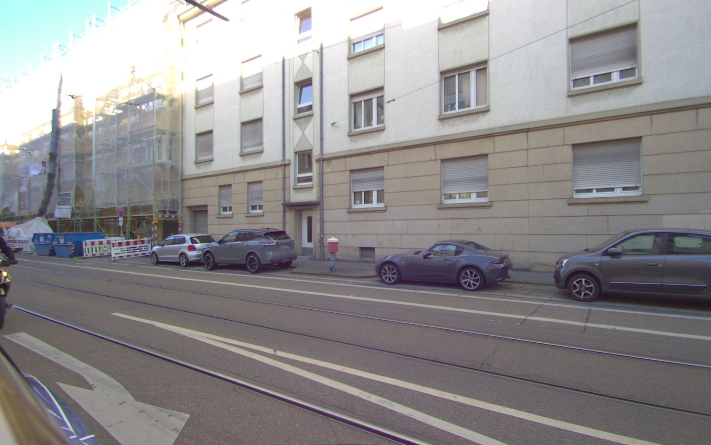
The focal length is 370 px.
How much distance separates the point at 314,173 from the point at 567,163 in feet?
40.6

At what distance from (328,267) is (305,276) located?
6.91 feet

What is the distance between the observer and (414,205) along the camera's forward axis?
14252mm

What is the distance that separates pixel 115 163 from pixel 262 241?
16688 mm

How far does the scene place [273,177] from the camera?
1860 centimetres

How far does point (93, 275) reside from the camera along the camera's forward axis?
44.2ft

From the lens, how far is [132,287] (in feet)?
33.8

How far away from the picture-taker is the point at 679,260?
7077 mm

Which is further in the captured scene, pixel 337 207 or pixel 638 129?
pixel 337 207

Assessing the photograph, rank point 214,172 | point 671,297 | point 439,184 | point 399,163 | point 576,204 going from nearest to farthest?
point 671,297
point 576,204
point 439,184
point 399,163
point 214,172

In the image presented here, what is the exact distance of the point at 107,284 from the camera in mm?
10990

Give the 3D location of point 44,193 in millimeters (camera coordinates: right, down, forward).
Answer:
(-25921, -2299, 31330)

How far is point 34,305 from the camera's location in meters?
7.74

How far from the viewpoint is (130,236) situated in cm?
2329

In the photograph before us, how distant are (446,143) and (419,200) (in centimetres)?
226

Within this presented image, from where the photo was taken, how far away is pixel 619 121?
10685 millimetres

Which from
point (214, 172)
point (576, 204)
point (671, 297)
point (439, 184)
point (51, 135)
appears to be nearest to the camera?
point (671, 297)

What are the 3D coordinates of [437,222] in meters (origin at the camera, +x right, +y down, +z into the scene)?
(3.23, 0.04, 13.73)

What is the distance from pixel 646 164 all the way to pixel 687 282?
15.4 feet

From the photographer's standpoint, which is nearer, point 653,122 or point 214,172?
point 653,122

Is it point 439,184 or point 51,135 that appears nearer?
point 439,184

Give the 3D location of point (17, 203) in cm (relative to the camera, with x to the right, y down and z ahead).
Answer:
(-3243, -169, 3608)

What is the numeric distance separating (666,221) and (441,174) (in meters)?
6.62
